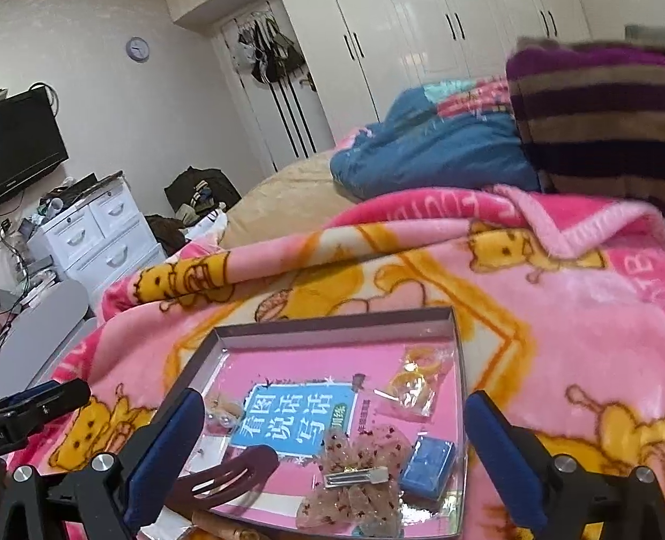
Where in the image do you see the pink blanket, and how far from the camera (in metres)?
(605, 337), 0.239 metres

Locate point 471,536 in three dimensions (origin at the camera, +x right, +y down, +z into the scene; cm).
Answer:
(9.7, 18.0, 15.5)

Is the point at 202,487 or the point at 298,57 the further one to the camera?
the point at 298,57

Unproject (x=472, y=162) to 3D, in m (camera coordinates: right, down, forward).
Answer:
(0.234, -0.186, 0.501)

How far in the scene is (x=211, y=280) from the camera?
0.528 metres

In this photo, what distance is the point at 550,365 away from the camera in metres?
0.248

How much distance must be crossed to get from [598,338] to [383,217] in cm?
37.4

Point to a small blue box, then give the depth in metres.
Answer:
[431,463], 0.192 metres

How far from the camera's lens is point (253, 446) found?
242 millimetres

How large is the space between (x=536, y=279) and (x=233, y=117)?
10.844 ft

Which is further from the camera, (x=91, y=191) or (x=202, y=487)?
(x=91, y=191)

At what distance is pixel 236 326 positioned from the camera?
40.5 centimetres

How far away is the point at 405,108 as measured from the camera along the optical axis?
25.70 inches

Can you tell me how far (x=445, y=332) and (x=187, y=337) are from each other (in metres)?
0.385

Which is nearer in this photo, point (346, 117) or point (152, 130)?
point (152, 130)

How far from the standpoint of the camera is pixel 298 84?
2811mm

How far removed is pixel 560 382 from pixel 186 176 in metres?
2.429

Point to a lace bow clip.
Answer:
[358,481]

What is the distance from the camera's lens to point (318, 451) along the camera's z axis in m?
0.255

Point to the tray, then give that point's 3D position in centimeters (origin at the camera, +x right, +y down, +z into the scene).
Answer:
[337, 321], at (0.5, 5.7, 36.4)

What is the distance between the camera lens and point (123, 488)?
0.055 meters
